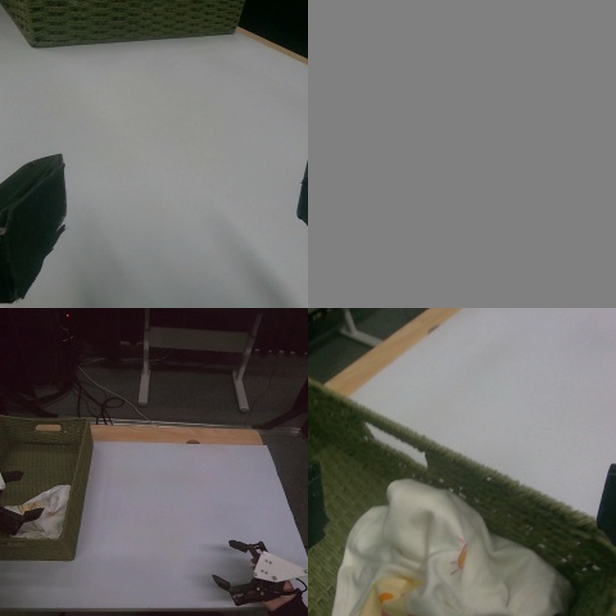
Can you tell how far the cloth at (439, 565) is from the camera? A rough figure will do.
177 millimetres
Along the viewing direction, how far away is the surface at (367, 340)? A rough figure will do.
1678 millimetres
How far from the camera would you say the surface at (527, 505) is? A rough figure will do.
183 millimetres
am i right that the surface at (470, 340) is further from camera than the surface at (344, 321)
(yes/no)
no
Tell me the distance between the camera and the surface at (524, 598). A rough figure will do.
211 millimetres
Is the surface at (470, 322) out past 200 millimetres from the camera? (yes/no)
yes
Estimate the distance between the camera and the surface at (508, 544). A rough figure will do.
235 millimetres
